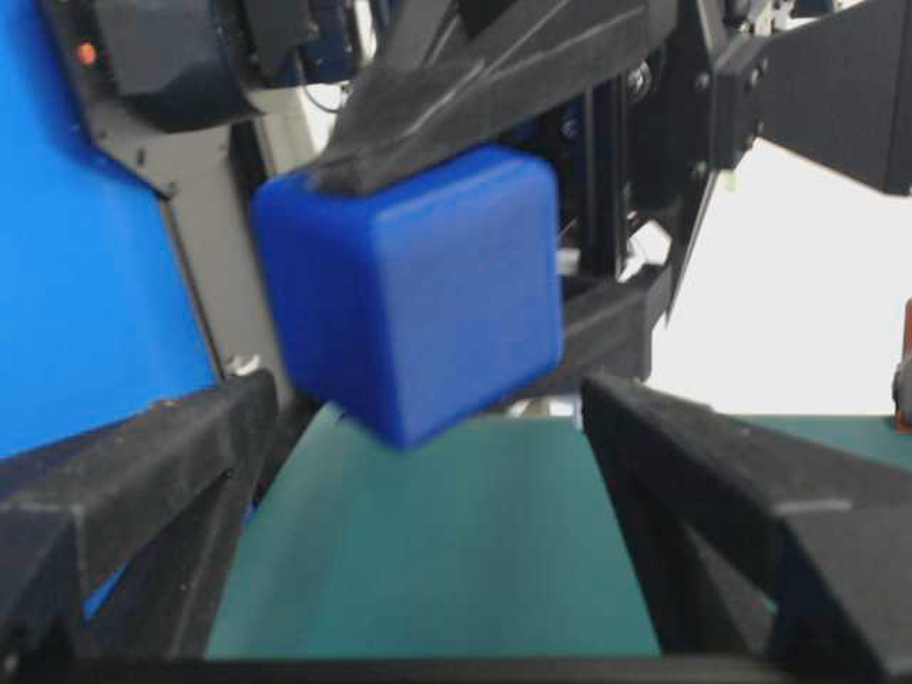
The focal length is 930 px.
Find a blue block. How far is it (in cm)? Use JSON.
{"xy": [416, 291], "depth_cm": 12.6}
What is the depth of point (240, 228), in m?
0.692
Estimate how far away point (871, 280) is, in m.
2.493
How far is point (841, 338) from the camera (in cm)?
251.9
